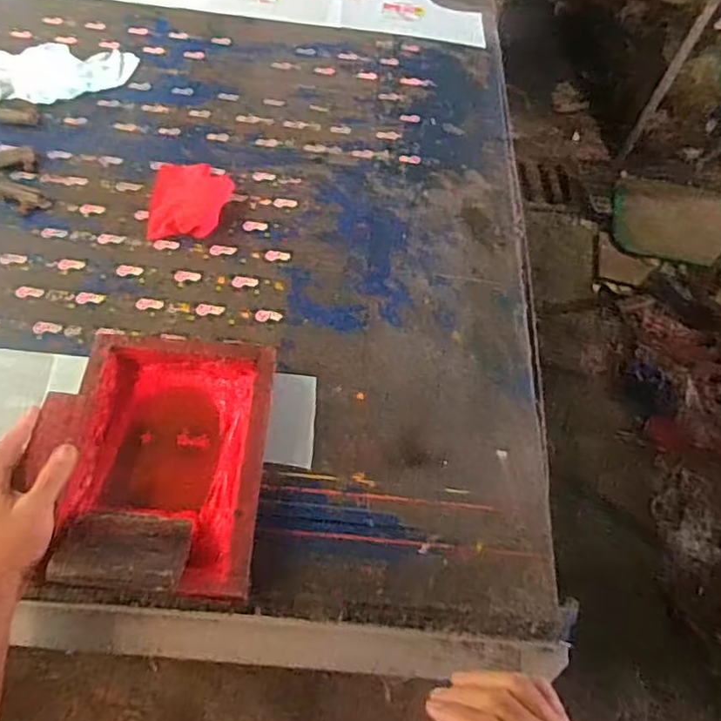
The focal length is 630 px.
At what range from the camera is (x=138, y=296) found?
0.805 m

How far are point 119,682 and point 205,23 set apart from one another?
144.4cm

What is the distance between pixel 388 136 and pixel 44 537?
2.510ft

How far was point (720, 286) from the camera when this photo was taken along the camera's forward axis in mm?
2187

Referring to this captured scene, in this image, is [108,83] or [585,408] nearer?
[108,83]

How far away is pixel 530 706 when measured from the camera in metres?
0.472

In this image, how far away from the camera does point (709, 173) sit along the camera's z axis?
248.7cm

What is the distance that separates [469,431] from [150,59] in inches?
32.99

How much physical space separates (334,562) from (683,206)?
2174mm

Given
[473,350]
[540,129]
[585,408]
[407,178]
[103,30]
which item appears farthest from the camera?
[540,129]

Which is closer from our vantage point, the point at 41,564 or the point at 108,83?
the point at 41,564

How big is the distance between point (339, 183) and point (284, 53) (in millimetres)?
332

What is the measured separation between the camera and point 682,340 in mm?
2038

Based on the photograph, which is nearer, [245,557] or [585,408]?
[245,557]

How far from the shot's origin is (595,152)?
7.998ft

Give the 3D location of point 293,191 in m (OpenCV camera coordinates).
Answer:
(-0.101, -0.257, 0.932)

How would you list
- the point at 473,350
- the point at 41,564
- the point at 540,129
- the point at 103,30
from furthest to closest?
the point at 540,129 → the point at 103,30 → the point at 473,350 → the point at 41,564

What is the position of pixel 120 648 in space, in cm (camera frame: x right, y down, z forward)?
(-23.8, 28.4, 63.1)

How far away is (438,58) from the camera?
1.143 m

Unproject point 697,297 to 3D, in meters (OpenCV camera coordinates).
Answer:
(1.168, -0.223, 2.209)

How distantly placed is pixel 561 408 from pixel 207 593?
1.573 m

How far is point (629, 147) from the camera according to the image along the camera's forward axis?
2367 millimetres

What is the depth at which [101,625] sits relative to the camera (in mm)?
632
